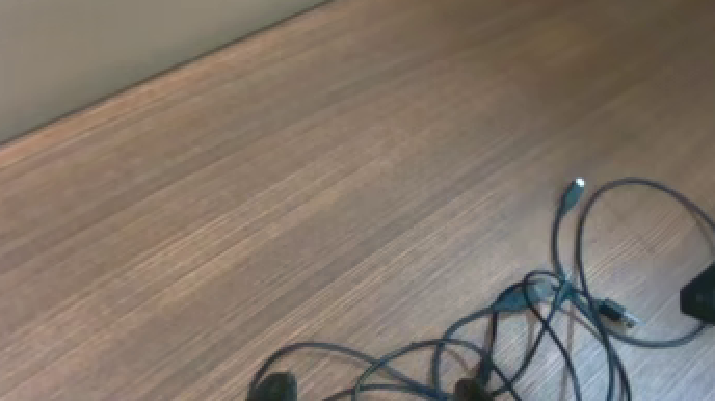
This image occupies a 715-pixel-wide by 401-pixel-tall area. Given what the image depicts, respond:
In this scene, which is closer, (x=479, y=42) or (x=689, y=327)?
(x=689, y=327)

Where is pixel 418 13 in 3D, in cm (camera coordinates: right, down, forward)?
(6.3, -19.0, 67.6)

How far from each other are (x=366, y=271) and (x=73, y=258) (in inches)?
8.07

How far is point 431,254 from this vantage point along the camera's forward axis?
52.6 centimetres

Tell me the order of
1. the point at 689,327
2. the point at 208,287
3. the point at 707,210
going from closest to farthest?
the point at 208,287 → the point at 689,327 → the point at 707,210

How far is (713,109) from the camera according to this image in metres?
0.687

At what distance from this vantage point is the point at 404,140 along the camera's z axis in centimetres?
58.4

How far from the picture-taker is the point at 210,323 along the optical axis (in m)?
0.465

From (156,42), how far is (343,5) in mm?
196

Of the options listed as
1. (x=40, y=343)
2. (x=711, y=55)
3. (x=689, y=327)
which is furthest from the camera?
(x=711, y=55)

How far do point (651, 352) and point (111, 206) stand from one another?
1.383 feet

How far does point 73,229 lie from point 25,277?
0.044 metres

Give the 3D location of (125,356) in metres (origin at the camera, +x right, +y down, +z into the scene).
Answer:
(-0.148, 0.100, 0.442)

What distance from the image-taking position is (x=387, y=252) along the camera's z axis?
0.520 metres

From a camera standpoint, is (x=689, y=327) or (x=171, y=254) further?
(x=689, y=327)

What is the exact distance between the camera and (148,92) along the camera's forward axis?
55.8 cm

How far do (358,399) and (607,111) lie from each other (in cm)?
38.6

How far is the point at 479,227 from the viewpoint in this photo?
54.9cm

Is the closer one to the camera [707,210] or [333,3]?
[707,210]

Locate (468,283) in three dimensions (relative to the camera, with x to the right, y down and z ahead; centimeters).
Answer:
(8.6, 6.3, 51.9)

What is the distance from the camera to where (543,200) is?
1.895 feet

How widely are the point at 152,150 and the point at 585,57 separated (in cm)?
44.3

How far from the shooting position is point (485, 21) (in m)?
0.691
